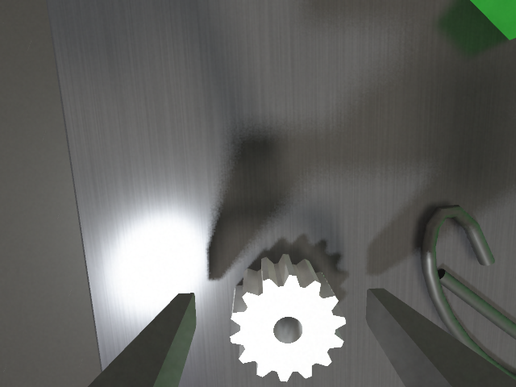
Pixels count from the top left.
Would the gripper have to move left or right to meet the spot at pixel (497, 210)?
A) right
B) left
A)
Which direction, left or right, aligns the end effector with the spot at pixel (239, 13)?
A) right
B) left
B)
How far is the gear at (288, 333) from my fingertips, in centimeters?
1.7cm.
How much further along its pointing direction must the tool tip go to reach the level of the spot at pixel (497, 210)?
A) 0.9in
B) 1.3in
A)
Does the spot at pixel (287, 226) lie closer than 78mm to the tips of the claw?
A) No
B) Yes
B)
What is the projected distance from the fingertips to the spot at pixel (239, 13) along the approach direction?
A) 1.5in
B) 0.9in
B)
